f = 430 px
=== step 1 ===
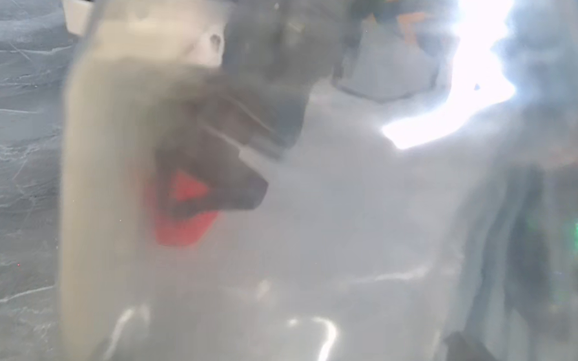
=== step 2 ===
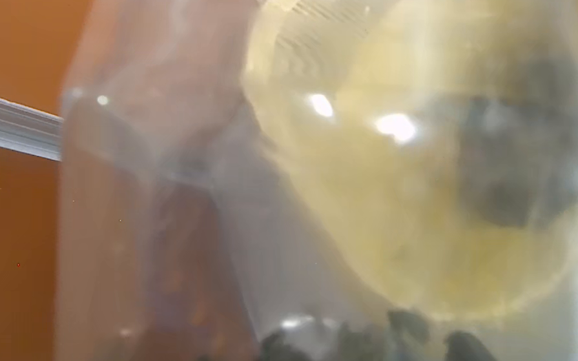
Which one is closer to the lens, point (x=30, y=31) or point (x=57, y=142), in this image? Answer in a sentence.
Comparing how far point (x=30, y=31) and point (x=57, y=142) are from the camera, the nearer is point (x=30, y=31).
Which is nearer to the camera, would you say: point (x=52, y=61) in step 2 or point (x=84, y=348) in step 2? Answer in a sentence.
Looking at point (x=52, y=61) in step 2 and point (x=84, y=348) in step 2, what sits nearer the lens is point (x=84, y=348) in step 2.
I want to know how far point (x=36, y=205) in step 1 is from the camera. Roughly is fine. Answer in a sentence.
The camera is separated from point (x=36, y=205) in step 1 by 302 millimetres.
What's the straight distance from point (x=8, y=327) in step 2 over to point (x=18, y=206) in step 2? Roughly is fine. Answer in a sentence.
The actual distance between point (x=8, y=327) in step 2 and point (x=18, y=206) in step 2 is close to 144 millimetres.
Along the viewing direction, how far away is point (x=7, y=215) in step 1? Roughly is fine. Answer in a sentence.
Point (x=7, y=215) in step 1 lies at roughly 292 millimetres from the camera.
